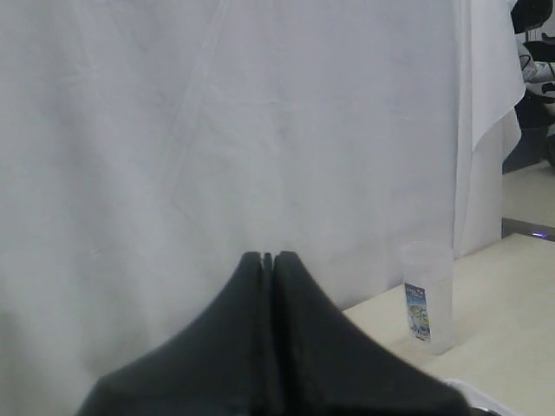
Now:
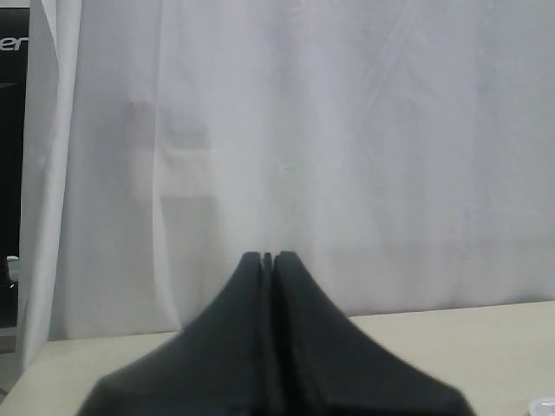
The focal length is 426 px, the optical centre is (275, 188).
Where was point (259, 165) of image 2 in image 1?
[63, 256]
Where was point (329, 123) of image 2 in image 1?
[139, 193]
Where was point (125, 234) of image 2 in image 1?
out of view
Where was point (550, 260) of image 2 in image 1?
[362, 268]
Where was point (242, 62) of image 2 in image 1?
[15, 146]
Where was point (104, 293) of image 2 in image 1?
out of view
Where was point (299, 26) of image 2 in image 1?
[81, 95]
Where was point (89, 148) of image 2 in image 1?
out of view
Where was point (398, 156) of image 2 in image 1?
[217, 210]
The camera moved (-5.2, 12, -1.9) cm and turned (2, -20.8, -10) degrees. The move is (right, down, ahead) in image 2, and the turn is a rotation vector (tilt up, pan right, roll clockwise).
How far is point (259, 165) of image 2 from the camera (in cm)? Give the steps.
Same point in image 1: (63, 256)
Lens distortion: small
Without the rotation = (63, 256) rotated by (-2, 20.8, 10) degrees = (223, 242)
Parallax in y = 242 − 165 = 77 px
Pixels from centre = 242 − 188 = 54 px
Depth = (focal length × move down − pixels from centre × move ahead) ÷ parallax = (426 × 12 − 54 × (-1.9)) ÷ 77 = (5112 − (-102.6)) ÷ 77 = 5214.6 ÷ 77 = 67.7 cm
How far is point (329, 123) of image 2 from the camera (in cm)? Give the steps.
Same point in image 1: (139, 193)
Lens distortion: small
Without the rotation = (139, 193) rotated by (-2, 20.8, 10) degrees = (297, 198)
Parallax in y = 198 − 123 = 75 px
Pixels from centre = 198 − 188 = 10 px
Depth = (focal length × move down − pixels from centre × move ahead) ÷ parallax = (426 × 12 − 10 × (-1.9)) ÷ 75 = (5112 − (-19)) ÷ 75 = 5131 ÷ 75 = 68.4 cm
